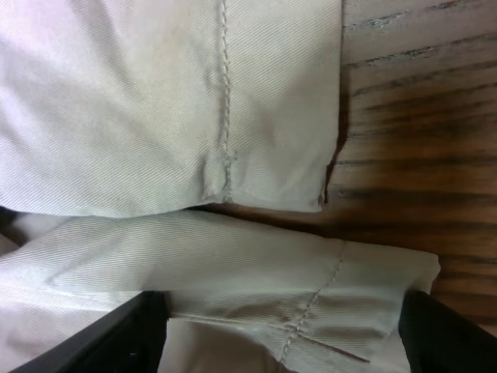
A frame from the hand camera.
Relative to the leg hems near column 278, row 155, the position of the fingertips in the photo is lower.
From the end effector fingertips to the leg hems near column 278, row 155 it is 4 cm.
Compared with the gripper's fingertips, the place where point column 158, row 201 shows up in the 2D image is higher.
